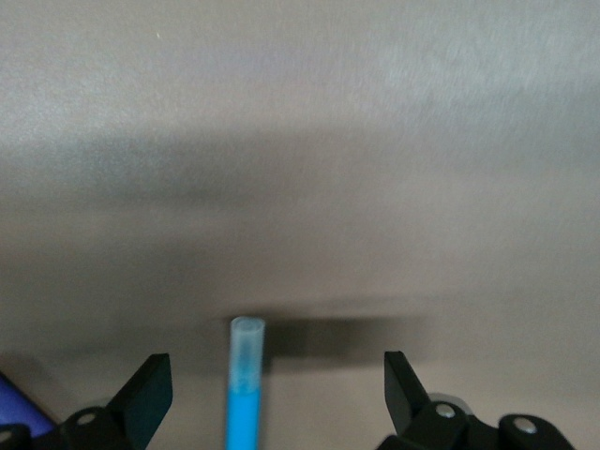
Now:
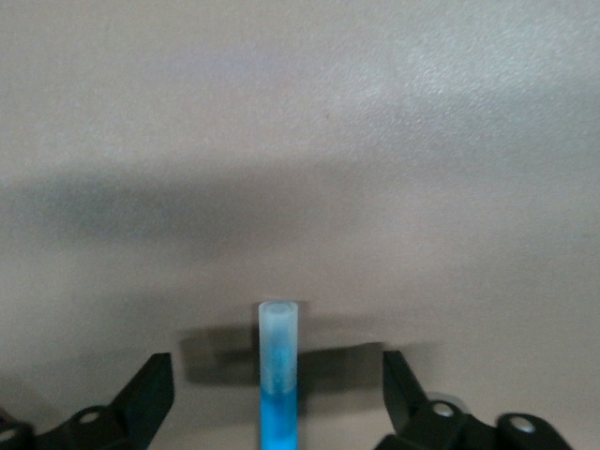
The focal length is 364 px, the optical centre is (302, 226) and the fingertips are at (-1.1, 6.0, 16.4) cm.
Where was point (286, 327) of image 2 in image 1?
[252, 343]
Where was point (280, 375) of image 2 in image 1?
[245, 379]
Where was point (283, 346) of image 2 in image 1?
[249, 357]
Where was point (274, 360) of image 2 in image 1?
[240, 367]
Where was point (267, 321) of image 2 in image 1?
[236, 336]
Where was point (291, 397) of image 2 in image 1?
[253, 397]
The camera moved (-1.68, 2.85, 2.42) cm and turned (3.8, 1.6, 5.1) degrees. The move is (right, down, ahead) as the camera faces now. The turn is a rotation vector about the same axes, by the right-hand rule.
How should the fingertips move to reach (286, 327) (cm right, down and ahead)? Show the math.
Match in image 1: (252, 343)
Lens distortion: small
Without the rotation = (252, 343) rotated by (-3.8, -1.6, -5.1) degrees = (252, 375)
Disparity in y = 375 - 327 = 48 px
Pixels from centre = 375 - 226 = 149 px
Depth = (focal length · move down - pixels from centre · move ahead) / disparity = (364 · 2.85 - 149 · 2.42) / 48 = (1037.4 - 360.58) / 48 = 676.82 / 48 = 14.1 cm
Right of the camera = (x - centre x) · depth / focal length = (286 - 302) · 14.1 / 364 = -0.6 cm
Down from the camera = (y - centre y) · depth / focal length = (327 - 226) · 14.1 / 364 = 3.9 cm
From the fingertips = (right, down, depth) - fingertips = (-0.6, 3.9, 14.1) - (-1.1, 6.0, 16.4) = (0.5, -2.1, -2.3) cm
Would closing now pinch that exact spot? no
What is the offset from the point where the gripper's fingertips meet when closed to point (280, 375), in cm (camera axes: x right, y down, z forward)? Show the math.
Match in image 1: (245, 379)
Lens distortion: small
Without the rotation = (245, 379) rotated by (-3.8, -1.6, -5.1) degrees = (248, 414)
Disparity in y = 414 - 375 = 39 px
Pixels from centre = 414 - 226 = 188 px
Depth = (focal length · move down - pixels from centre · move ahead) / disparity = (364 · 2.85 - 188 · 2.42) / 39 = (1037.4 - 454.96) / 39 = 582.44 / 39 = 14.9 cm
Right of the camera = (x - centre x) · depth / focal length = (280 - 302) · 14.9 / 364 = -0.9 cm
Down from the camera = (y - centre y) · depth / focal length = (375 - 226) · 14.9 / 364 = 6.1 cm
From the fingertips = (right, down, depth) - fingertips = (-0.9, 6.1, 14.9) - (-1.1, 6.0, 16.4) = (0.2, 0.1, -1.5) cm
Would closing now pinch that exact spot? yes
